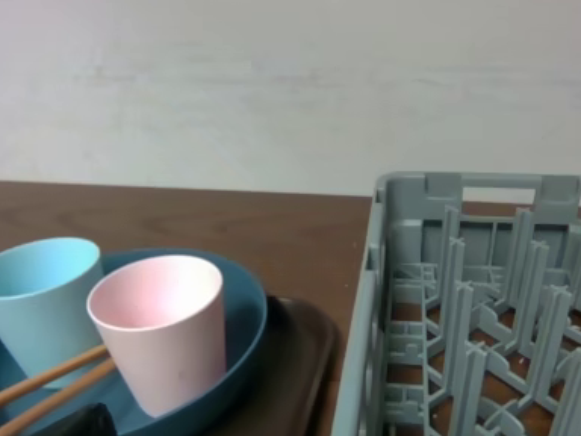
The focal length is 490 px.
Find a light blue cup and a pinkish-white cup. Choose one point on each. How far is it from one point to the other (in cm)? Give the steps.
Light blue cup: at (50, 324), depth ≈ 29.2 cm
Pinkish-white cup: at (155, 305), depth ≈ 31.5 cm
Gap in the image plane ≈ 5.5 cm
Depth gap = 31.5 - 29.2 = 2.3 cm
Straight-line distance = sqrt(gap in the image plane^2 + depth gap^2) = sqrt(5.5^2 + 2.3^2) = 6.0 cm
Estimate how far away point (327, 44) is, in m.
0.529
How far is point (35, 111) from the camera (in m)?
0.629
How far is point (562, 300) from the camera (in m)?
0.271
